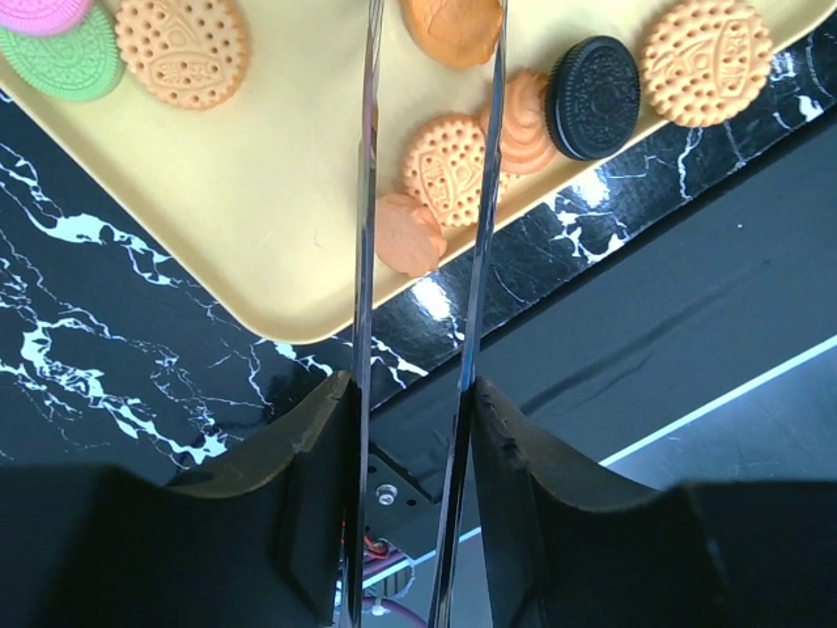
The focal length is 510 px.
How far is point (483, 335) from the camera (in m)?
0.283
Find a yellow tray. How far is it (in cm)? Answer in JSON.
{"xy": [242, 186], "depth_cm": 23.3}
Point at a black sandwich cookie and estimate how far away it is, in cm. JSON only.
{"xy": [594, 81], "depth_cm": 19.5}
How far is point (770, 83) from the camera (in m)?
0.223
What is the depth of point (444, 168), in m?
0.222
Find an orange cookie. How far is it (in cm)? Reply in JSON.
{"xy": [708, 52], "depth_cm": 19.7}
